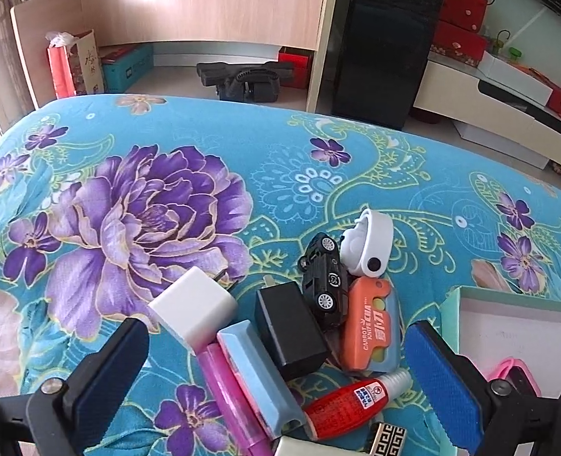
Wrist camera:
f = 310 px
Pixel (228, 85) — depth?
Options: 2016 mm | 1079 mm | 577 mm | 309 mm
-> 1079 mm
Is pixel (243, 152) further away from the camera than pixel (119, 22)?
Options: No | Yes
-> No
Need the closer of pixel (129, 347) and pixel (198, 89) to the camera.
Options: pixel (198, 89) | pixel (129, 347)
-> pixel (129, 347)
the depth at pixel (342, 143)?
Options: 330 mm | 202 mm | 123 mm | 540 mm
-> 330 mm
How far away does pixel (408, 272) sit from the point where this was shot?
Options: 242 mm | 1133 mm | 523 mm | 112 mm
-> 242 mm
